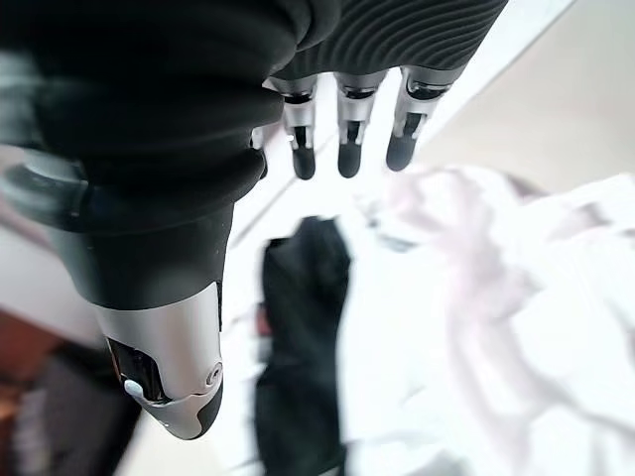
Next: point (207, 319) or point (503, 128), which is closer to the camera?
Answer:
point (207, 319)
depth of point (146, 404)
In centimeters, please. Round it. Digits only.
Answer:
8
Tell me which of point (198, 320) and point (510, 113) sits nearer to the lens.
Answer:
point (198, 320)
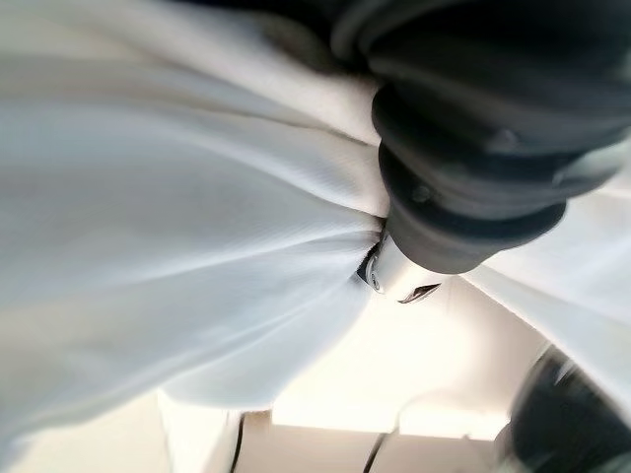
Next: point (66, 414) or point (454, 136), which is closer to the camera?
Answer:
point (454, 136)
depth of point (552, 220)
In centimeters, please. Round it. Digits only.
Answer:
9
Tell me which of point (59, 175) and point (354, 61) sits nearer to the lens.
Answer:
point (354, 61)
